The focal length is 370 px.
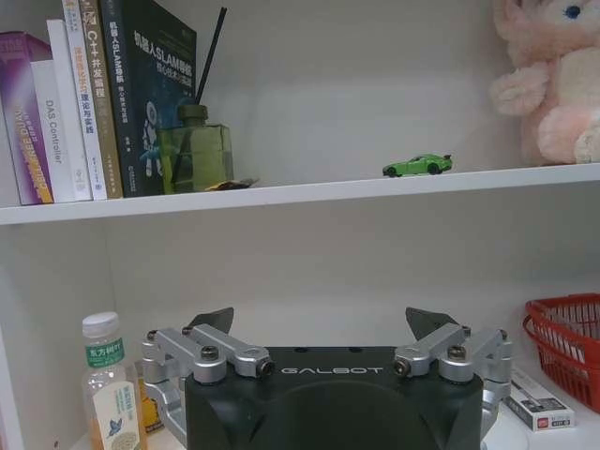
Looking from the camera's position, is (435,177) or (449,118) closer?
(435,177)

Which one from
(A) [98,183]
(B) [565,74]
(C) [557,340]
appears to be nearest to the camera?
(A) [98,183]

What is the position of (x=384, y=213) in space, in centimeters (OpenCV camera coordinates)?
(14.2, -3.0, 63.2)

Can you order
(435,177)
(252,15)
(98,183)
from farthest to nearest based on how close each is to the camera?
(252,15) > (98,183) > (435,177)

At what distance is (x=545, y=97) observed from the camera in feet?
1.603

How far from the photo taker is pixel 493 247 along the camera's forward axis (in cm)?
63.7

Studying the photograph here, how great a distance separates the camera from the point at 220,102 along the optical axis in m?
0.611

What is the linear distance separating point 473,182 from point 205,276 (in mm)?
458

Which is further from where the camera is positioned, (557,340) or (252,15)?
(252,15)

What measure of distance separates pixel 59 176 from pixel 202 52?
0.993 ft

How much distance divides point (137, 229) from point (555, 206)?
721mm

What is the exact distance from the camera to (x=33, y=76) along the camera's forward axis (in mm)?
435

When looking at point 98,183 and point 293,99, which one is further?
point 293,99

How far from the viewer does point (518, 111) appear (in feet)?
1.608

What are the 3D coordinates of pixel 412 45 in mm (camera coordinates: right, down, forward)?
(178, -299, 593)

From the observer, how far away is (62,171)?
0.449m

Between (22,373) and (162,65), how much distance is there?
1.422ft

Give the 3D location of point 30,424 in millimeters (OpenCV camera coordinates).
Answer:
(-333, 238, 452)

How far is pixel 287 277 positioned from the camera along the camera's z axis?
650 mm

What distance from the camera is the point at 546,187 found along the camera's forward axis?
625 mm

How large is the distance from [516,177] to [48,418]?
2.100 feet

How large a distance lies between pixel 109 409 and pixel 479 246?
602 millimetres

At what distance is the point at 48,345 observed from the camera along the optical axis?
49.0 cm
